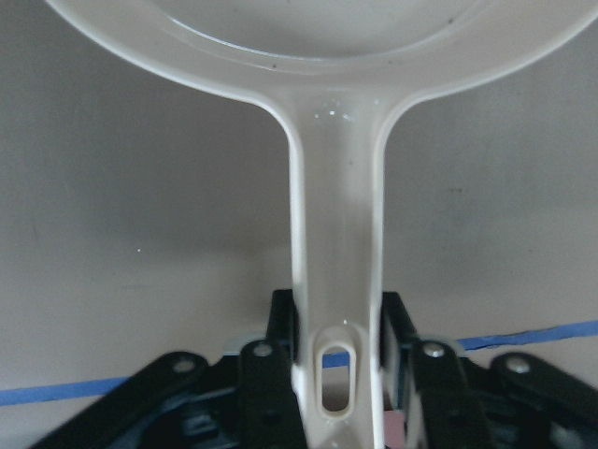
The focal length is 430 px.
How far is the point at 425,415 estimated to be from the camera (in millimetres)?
84

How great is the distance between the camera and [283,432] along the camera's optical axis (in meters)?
0.080

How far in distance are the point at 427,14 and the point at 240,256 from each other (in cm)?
13.3

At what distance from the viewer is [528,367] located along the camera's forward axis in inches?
4.03

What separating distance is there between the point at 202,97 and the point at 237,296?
9.6 cm

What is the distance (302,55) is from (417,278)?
127 millimetres

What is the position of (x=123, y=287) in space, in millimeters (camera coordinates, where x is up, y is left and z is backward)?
(-31, 87, -209)

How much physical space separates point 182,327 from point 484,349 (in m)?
0.167

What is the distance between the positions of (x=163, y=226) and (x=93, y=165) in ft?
0.134

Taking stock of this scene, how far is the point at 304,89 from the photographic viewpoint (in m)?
0.141

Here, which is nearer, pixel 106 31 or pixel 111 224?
pixel 106 31

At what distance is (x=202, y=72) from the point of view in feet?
0.452

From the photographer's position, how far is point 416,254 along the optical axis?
0.737ft

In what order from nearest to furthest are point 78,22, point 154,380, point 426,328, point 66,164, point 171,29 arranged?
point 154,380 < point 78,22 < point 171,29 < point 66,164 < point 426,328

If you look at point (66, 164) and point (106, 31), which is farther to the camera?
point (66, 164)

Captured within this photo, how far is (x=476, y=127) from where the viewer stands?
212 millimetres

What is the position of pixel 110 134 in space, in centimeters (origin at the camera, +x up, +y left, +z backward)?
(3.9, 8.5, -19.0)

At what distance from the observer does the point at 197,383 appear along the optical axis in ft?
0.323

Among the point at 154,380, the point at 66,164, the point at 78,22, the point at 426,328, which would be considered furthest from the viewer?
the point at 426,328

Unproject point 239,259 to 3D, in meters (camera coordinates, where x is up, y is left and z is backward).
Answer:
(-0.018, 0.031, -0.213)

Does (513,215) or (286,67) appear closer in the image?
(286,67)

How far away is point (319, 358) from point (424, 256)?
99 mm

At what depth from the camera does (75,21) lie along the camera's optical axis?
12.4cm
